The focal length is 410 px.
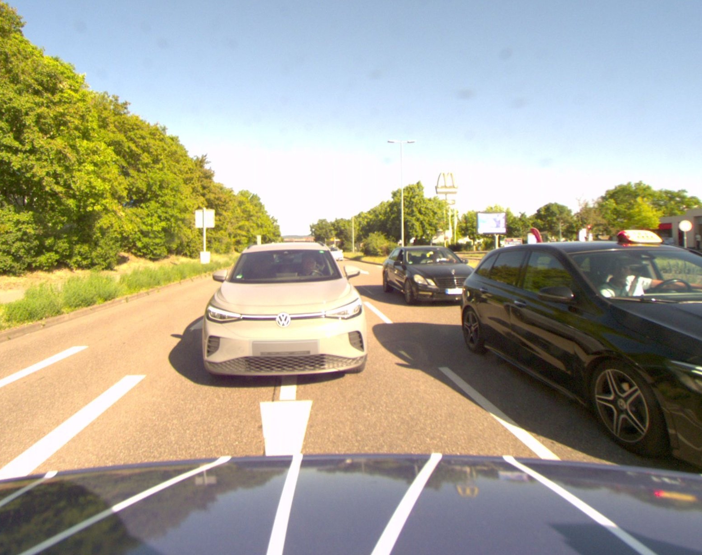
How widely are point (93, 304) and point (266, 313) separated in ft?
26.7

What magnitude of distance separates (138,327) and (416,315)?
20.6 feet

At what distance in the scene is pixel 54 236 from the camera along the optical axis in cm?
1633

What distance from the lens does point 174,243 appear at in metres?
31.5

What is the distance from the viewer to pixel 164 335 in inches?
308

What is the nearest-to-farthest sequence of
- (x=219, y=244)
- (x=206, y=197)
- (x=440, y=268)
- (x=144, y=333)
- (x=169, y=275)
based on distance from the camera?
1. (x=144, y=333)
2. (x=440, y=268)
3. (x=169, y=275)
4. (x=206, y=197)
5. (x=219, y=244)

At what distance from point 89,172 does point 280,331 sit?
1876cm

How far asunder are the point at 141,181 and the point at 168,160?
3765 millimetres

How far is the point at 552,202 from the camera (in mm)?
68140

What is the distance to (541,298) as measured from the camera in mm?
4826

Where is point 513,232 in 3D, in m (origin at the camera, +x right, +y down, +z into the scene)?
(24.95, -7.40, 68.57)

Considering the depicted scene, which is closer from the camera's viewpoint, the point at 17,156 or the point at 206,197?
the point at 17,156

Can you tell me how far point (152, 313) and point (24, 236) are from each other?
24.6ft

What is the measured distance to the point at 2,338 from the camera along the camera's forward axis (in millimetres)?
6943

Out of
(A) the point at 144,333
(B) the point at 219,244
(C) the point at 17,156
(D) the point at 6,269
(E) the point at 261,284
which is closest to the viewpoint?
(E) the point at 261,284

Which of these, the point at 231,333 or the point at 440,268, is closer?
the point at 231,333

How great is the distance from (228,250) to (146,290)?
146 ft

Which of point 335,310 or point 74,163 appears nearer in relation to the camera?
point 335,310

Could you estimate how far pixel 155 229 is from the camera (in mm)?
29290

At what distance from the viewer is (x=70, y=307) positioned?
907cm

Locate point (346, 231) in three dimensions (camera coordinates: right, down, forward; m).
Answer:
(-1.29, -8.03, 70.42)

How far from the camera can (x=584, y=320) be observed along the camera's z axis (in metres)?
3.81

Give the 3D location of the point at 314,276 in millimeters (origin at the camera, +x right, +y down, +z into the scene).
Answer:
(-519, -21, 5390)
